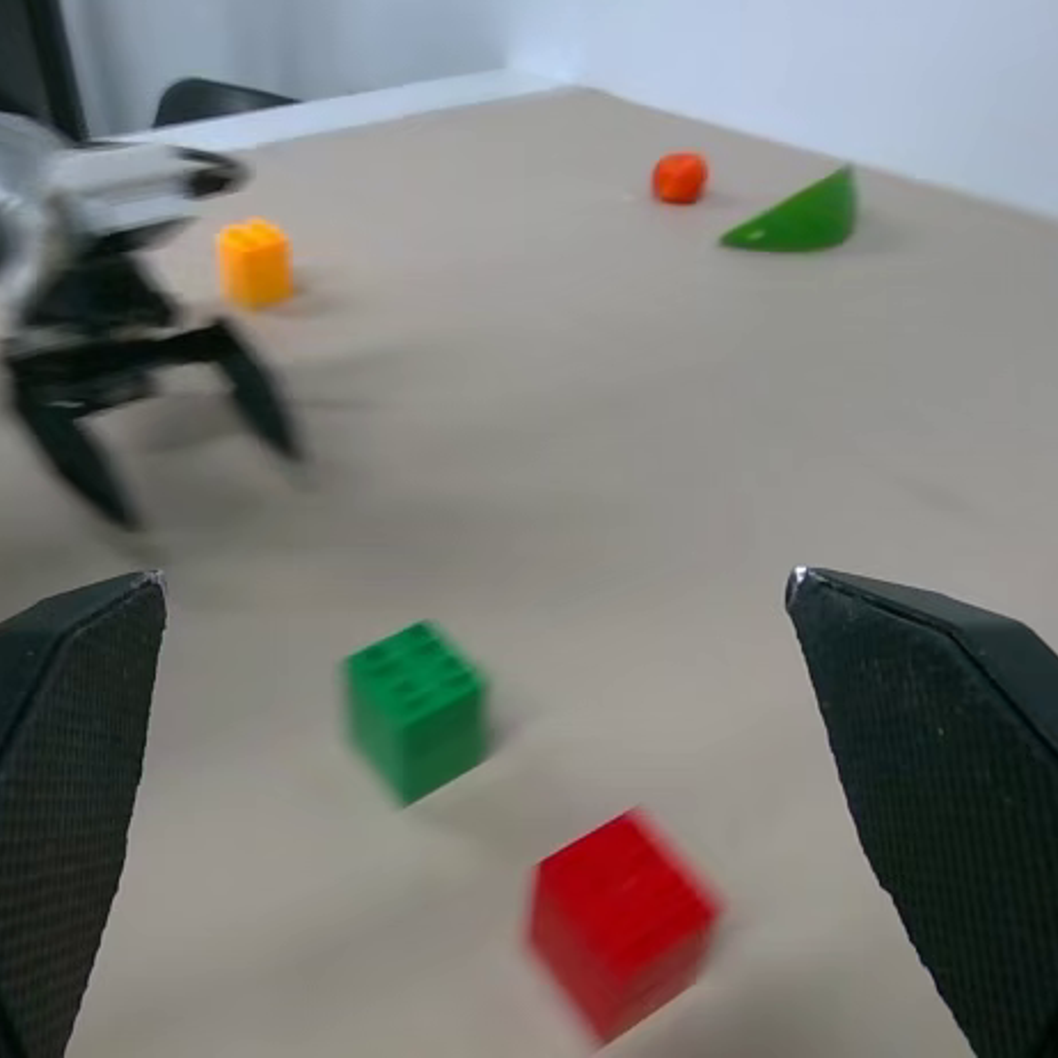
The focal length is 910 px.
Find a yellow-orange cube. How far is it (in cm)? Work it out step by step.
Pixel: (255, 259)
Endpoints: (255, 218), (255, 310)
Apparent size = 310 - 218 = 92 px
Real size: about 5.1 cm
Distance = focal length * real size / apparent size = 910 * 5.1 / 92 = 50.4 cm
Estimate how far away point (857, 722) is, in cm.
8.9
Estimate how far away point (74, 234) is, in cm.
30.2
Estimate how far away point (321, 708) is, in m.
0.287
